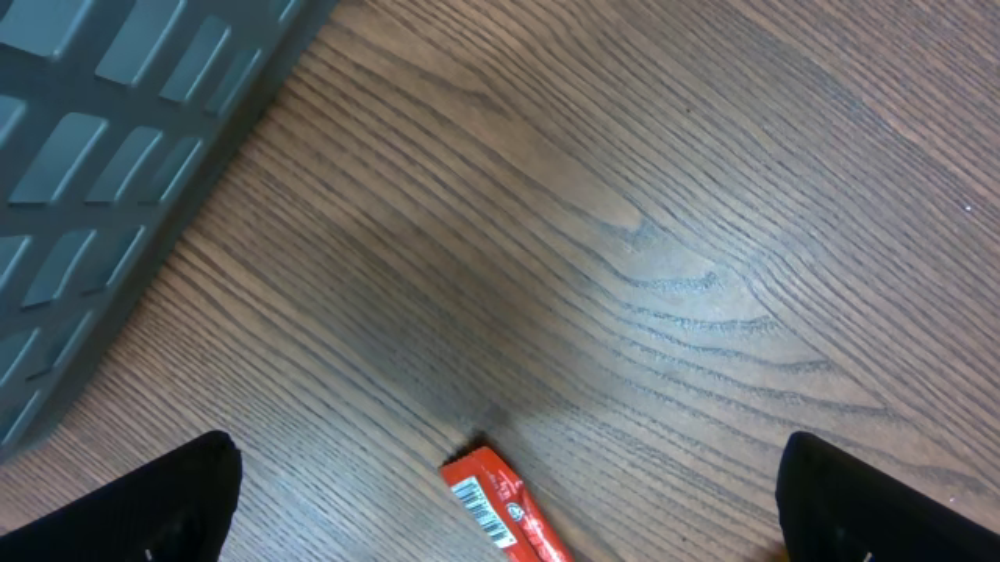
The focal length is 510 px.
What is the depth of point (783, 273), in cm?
21.5
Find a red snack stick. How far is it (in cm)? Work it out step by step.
Position in the image: (500, 508)
Edges: (484, 532), (529, 495)
Apparent span = √((529 − 484)² + (532 − 495)²) = 58 px
Physical span ≈ 2.5 cm
Distance = focal length × physical span / apparent span = 510 × 2.5 / 58 = 22.0 cm
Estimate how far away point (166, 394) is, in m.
0.230
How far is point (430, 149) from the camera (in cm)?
21.6
